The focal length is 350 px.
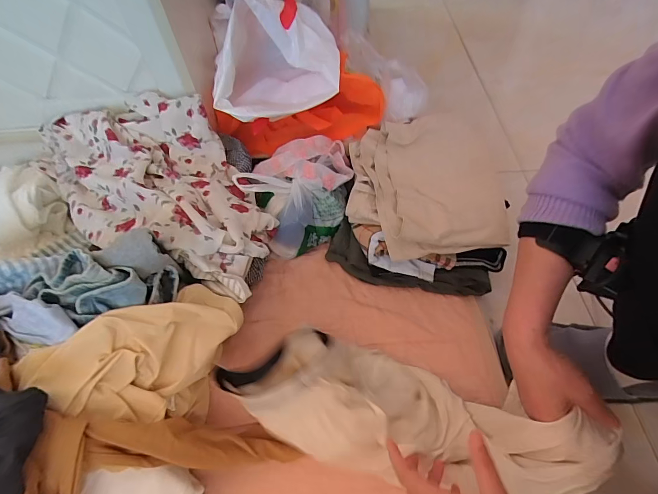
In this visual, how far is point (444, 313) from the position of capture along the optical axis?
567 millimetres

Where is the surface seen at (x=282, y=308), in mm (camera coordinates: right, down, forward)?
(-77, 101, 578)

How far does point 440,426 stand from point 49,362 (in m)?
0.457

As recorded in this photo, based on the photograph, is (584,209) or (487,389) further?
(487,389)

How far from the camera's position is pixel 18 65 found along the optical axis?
602 millimetres

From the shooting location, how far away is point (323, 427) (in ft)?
1.306

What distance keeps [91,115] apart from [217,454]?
609 millimetres

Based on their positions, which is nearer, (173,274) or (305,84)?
(173,274)

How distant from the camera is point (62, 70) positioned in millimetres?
621

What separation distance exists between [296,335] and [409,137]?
1.374 ft

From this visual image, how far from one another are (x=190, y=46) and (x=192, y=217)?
44.7 cm

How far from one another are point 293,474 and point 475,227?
0.429 meters

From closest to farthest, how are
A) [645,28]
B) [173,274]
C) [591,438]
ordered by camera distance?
[591,438]
[173,274]
[645,28]

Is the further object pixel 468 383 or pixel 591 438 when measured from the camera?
pixel 468 383

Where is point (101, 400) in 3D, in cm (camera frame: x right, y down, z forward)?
(-25.0, 16.8, 38.3)

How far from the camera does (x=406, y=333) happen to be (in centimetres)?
55.2

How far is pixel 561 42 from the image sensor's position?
47.09 inches

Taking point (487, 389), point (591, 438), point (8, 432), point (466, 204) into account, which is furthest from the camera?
point (466, 204)

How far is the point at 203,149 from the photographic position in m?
0.631

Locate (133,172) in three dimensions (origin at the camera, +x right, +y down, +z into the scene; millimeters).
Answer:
(-303, -115, 540)

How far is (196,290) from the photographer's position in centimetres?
47.4

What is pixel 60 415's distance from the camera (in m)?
0.366

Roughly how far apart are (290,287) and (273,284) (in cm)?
3.1
